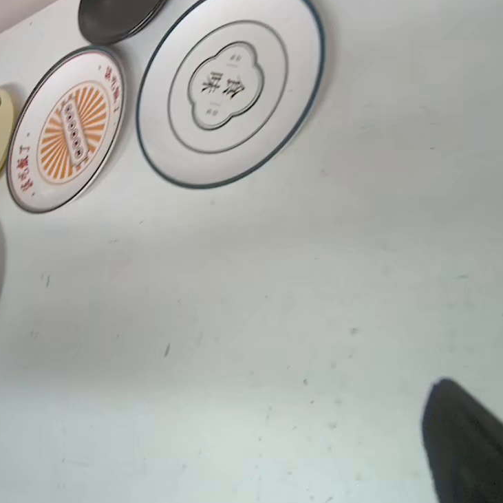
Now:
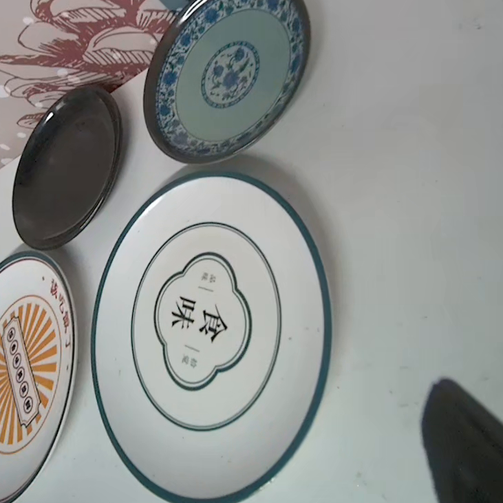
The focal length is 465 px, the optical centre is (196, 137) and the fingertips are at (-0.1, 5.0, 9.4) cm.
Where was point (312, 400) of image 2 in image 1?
[296, 124]
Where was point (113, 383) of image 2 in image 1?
[150, 129]
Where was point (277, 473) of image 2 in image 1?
[261, 166]
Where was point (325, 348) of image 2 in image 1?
[313, 94]
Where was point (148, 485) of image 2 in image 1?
[169, 180]
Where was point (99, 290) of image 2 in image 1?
[146, 70]
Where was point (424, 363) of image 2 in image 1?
[384, 101]
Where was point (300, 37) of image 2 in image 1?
out of view
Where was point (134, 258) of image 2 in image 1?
[178, 46]
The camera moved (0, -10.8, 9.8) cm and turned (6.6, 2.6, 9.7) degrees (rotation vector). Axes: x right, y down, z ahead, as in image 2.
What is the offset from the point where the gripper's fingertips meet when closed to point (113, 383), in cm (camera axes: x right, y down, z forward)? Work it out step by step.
Same point in image 1: (150, 129)
Lens distortion: small, but non-square pixels can throw off triangulation
Depth by eye ≈ 31.9 cm
Right of the camera ≈ -5.7 cm
Down from the camera ≈ 15.8 cm
Offset = (right, down, depth) − fingertips = (-5.7, 15.8, 31.9) − (-0.1, 5.0, 9.4) = (-5.6, 10.8, 22.5) cm
Between the fingers? no
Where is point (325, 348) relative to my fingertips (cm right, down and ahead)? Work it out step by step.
Same point in image 1: (313, 94)
Lens distortion: small
Without the rotation = (313, 94) rotated by (-6.6, -2.6, -9.7) degrees = (286, 131)
Disparity in y = 131 − 348 = -217 px
Pixels from centre = 131 − 137 = -6 px
Depth = (focal length × move down − pixels from centre × move ahead) / disparity = (465 × (-10.8) − (-6) × 9.8) / (-217) = (-5022 − (-58.8)) / (-217) = -4963.2 / (-217) = 22.9 cm
Right of the camera ≈ 6.4 cm
Down from the camera ≈ 9.7 cm
Offset = (right, down, depth) − fingertips = (6.4, 9.7, 22.9) − (-0.1, 5.0, 9.4) = (6.5, 4.7, 13.5) cm
Between the fingers? no
